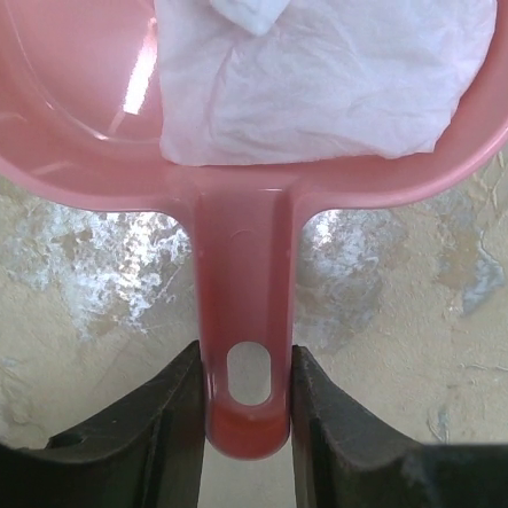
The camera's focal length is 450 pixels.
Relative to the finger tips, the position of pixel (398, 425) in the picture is lower.
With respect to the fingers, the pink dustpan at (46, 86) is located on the left.
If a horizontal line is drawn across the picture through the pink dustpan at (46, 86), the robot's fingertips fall below it.
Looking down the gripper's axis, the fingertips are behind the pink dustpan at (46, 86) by 3.8 centimeters.
